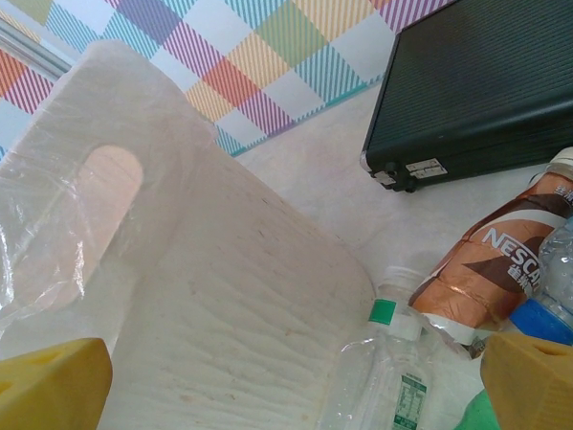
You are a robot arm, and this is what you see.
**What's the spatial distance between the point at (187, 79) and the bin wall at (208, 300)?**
Around 0.611 meters

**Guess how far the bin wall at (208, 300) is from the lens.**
Around 0.227 meters

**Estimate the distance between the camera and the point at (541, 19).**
Around 0.293 meters

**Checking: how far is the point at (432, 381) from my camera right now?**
Around 0.278 meters

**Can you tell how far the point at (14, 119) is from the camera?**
Around 0.737 meters

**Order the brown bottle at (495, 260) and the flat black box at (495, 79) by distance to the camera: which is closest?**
The brown bottle

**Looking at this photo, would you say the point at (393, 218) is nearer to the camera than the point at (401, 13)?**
Yes

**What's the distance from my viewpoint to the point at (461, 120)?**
Around 0.303 meters

